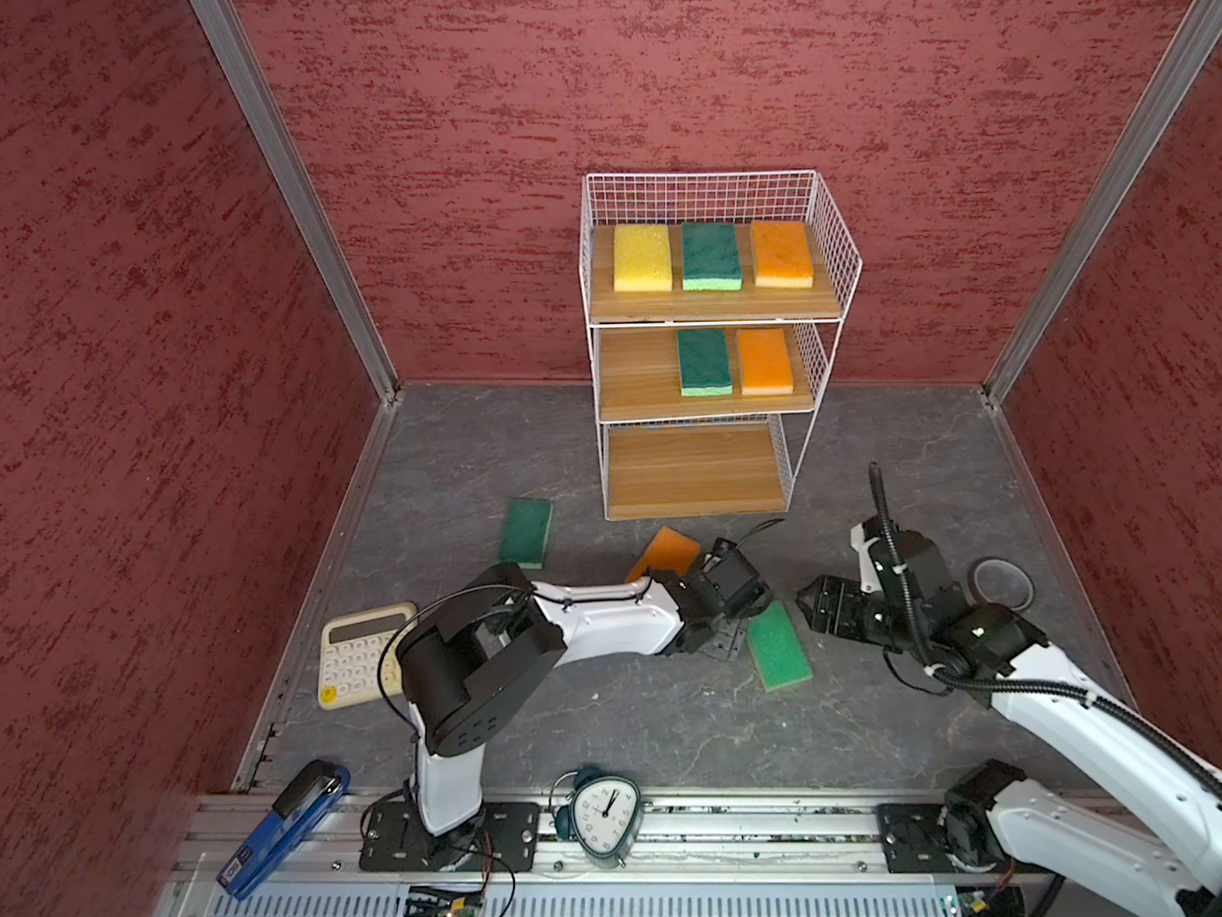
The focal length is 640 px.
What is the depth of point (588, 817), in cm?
74.1
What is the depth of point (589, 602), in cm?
54.8
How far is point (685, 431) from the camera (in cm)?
115.7
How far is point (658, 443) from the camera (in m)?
1.143
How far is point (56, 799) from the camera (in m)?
0.598
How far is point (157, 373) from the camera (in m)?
0.706
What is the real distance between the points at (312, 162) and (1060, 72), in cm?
104.1
